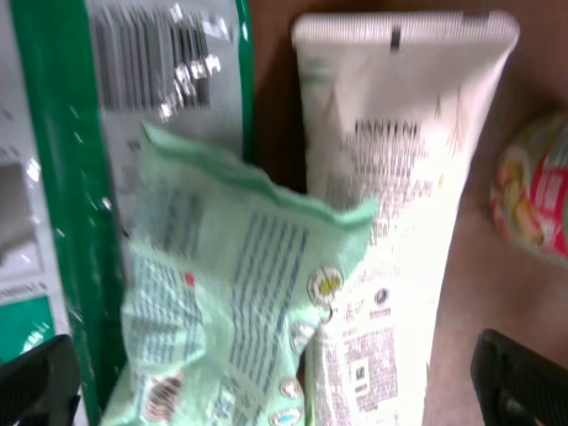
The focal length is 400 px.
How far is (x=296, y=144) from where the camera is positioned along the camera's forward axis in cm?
16.5

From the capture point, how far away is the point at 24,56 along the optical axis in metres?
0.12

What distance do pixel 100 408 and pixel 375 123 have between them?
14.6 cm

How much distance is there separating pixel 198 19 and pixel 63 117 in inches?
2.20

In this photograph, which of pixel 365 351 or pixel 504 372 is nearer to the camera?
pixel 504 372

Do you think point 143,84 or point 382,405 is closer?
point 143,84

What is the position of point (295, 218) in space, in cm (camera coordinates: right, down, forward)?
(0.3, 0.2, 11.8)

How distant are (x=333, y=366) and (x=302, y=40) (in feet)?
0.39

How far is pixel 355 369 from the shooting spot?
0.15 m

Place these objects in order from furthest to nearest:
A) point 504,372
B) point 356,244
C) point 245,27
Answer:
1. point 245,27
2. point 356,244
3. point 504,372

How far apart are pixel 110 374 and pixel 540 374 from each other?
0.14 meters

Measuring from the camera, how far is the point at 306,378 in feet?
0.51

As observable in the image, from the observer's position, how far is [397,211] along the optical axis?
0.477 ft

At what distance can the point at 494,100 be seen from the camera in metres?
0.18

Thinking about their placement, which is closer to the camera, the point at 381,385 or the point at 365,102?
the point at 365,102

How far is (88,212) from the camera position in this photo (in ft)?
0.44

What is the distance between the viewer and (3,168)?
12.5 centimetres

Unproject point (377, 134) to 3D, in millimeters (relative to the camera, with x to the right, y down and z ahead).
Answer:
(32, -26, 135)

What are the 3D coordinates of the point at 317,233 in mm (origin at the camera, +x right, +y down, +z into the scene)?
(10, 6, 118)

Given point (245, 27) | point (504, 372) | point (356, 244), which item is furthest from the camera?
point (245, 27)

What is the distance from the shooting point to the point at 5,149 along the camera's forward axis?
0.12 metres

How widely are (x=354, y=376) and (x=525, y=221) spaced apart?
9.9cm

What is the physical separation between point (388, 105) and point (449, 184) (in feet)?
0.12
